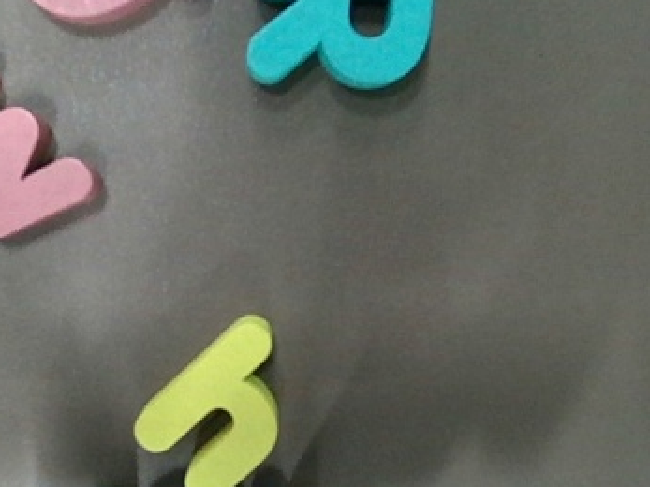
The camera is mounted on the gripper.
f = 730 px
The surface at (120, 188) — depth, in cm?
14.3 cm
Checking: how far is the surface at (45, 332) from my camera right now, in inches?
5.7 in
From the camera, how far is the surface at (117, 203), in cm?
14.3 cm
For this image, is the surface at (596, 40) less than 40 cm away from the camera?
yes
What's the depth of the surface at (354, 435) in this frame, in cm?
15.1 cm
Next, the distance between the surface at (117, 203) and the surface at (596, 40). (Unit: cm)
10.0 cm
